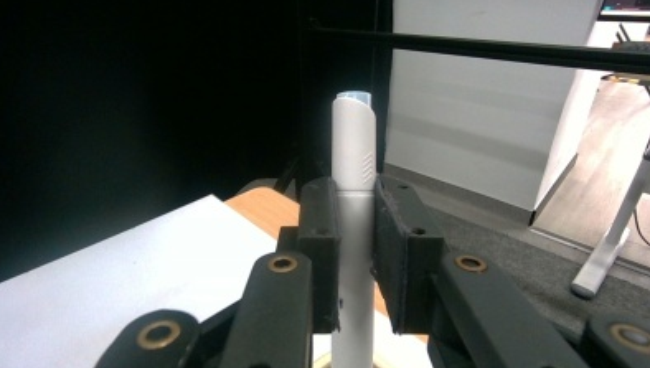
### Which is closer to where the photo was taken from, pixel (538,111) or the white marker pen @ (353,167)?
The closer one is the white marker pen @ (353,167).

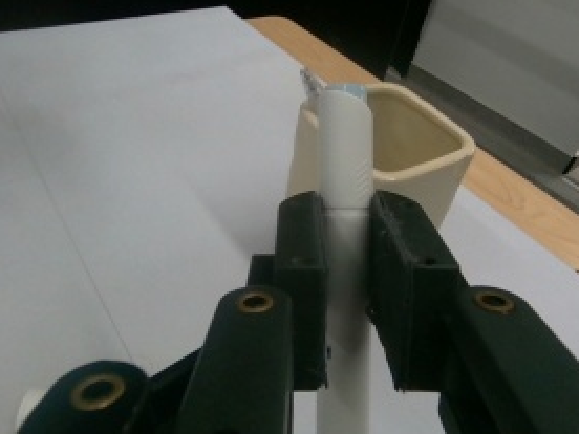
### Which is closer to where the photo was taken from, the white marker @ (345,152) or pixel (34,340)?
The closer one is the white marker @ (345,152).

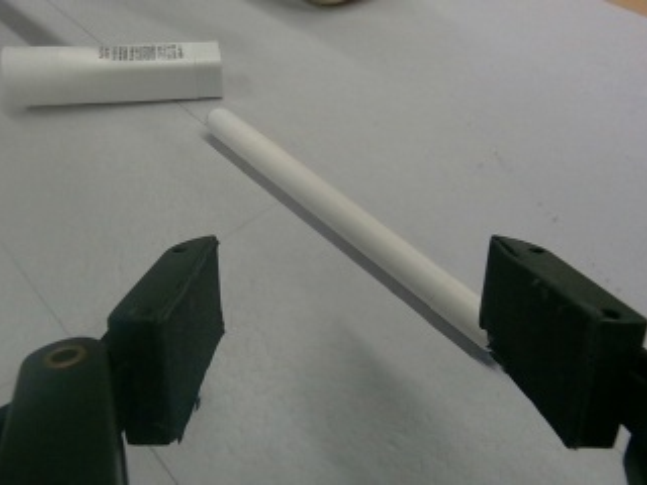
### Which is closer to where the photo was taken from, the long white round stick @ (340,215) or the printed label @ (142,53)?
The closer one is the long white round stick.

